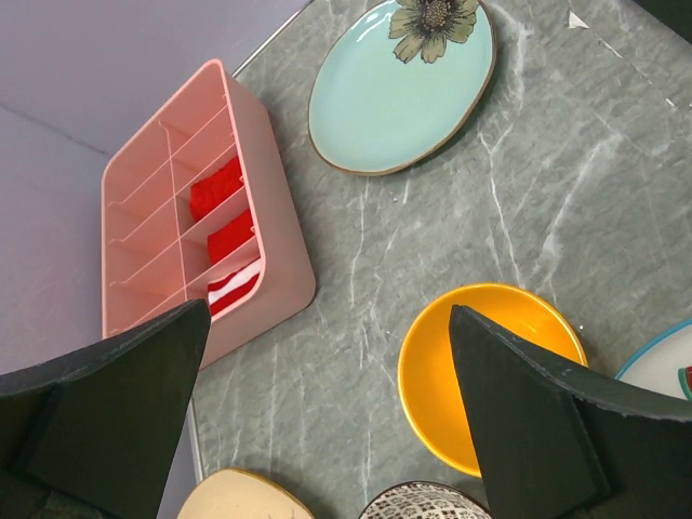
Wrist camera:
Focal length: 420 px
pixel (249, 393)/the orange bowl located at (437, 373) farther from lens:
pixel (249, 393)
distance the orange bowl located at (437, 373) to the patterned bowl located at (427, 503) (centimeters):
7.8
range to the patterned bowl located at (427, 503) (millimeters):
243
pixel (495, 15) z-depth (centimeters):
37.9
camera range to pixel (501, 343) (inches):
4.1
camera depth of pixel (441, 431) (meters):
0.262
